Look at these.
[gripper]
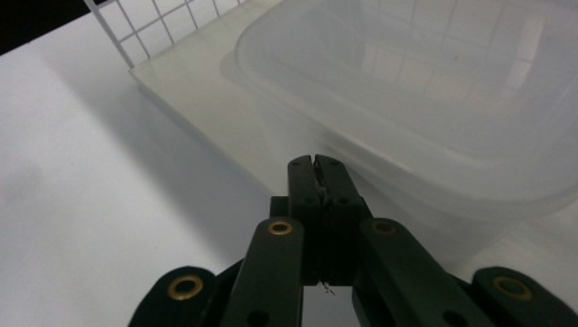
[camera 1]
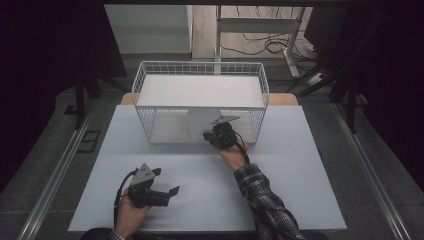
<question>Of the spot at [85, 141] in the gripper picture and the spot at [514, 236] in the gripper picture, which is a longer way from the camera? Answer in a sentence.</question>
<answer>It would be the spot at [85, 141] in the gripper picture.</answer>
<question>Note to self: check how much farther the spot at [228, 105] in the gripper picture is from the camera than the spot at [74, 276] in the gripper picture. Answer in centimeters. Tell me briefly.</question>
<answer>By about 4.1 centimeters.</answer>
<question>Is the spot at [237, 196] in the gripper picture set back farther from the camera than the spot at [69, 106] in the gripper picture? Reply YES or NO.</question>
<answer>NO</answer>
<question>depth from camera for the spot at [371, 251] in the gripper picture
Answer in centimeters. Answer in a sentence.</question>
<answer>The depth is 6.5 centimeters.</answer>
